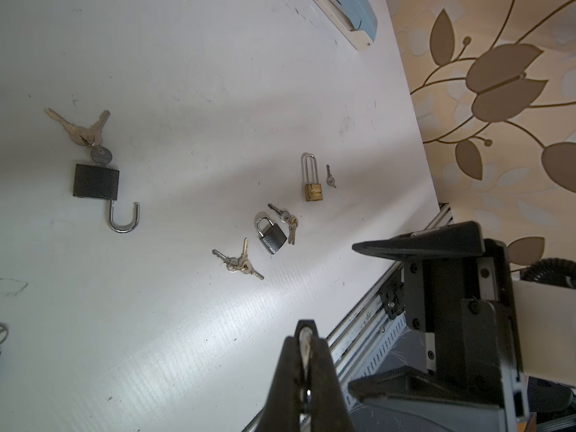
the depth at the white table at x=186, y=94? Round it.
It's about 12 in away.
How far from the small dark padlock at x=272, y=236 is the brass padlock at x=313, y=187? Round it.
It's about 4 in.
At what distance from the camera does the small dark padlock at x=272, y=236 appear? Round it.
I'd say 13 in.
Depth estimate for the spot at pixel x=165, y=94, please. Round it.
Its depth is about 11 in.
